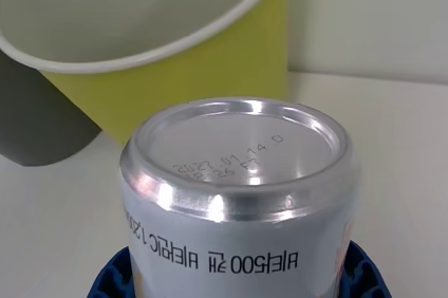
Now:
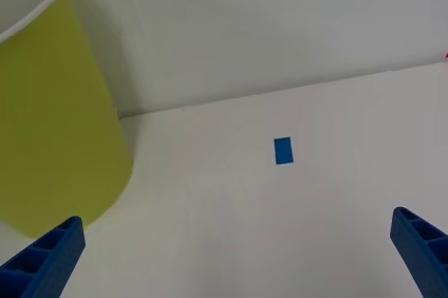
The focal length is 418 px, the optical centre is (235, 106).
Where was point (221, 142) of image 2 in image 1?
[395, 139]
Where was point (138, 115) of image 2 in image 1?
[298, 74]
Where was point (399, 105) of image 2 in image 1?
out of view
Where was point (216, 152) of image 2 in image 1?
[387, 151]
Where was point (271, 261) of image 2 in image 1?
out of view
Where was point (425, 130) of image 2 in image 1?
out of view
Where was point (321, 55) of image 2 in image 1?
out of view
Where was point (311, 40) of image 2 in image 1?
out of view
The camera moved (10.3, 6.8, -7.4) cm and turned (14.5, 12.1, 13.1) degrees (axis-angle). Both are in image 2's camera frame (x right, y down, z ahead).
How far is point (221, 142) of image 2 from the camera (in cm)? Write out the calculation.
Same point in image 1: (395, 139)
Lens distortion: small
Without the rotation = (395, 139) rotated by (-14.5, -12.1, -13.1) degrees = (320, 217)
Shift in x = 320 - 221 = 99 px
Pixels from centre = 320 - 235 = 85 px
Depth = (focal length * move right - pixels from centre * move ahead) / shift = (418 * 10.3 - 85 * (-7.4)) / 99 = (4305.4 - (-629)) / 99 = 4934.4 / 99 = 49.8 cm
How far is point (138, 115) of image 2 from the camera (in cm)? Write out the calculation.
Same point in image 1: (298, 74)
Lens distortion: small
Without the rotation = (298, 74) rotated by (-14.5, -12.1, -13.1) degrees = (213, 176)
Shift in x = 213 - 138 = 75 px
Pixels from centre = 213 - 235 = -22 px
Depth = (focal length * move right - pixels from centre * move ahead) / shift = (418 * 10.3 - (-22) * (-7.4)) / 75 = (4305.4 - 162.8) / 75 = 4142.6 / 75 = 55.2 cm
